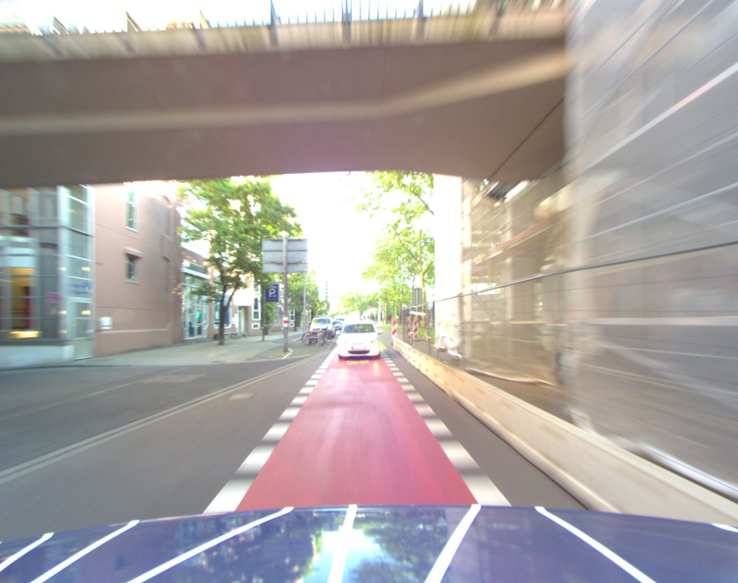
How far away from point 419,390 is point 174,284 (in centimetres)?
1845

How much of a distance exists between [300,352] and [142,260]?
9.37 metres

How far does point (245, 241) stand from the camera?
18747mm

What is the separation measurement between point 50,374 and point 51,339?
388cm

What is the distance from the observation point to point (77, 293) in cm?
1375

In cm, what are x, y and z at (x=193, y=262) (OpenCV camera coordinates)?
(-1169, -186, 2399)

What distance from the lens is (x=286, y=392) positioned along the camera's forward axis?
8.30m

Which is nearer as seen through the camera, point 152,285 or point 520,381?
point 520,381

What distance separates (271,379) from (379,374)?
10.3 feet

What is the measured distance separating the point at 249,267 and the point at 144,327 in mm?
7041

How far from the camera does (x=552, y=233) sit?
765 centimetres

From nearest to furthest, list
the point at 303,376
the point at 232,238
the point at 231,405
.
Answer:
the point at 231,405 → the point at 303,376 → the point at 232,238

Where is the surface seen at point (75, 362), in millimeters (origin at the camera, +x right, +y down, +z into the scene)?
(-11400, 2744, 13436)

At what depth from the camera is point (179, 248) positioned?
72.4 feet

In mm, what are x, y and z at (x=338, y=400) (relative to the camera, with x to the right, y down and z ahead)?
(-642, 2275, 7392)

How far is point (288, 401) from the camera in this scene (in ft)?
24.0

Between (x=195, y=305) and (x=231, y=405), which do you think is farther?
(x=195, y=305)

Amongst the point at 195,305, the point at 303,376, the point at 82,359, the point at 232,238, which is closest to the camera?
the point at 303,376

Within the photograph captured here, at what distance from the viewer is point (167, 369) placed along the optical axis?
41.0ft

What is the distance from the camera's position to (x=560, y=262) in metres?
7.30

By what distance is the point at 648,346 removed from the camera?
355cm

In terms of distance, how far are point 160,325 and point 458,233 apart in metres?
17.2

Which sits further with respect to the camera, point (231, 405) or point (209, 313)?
point (209, 313)
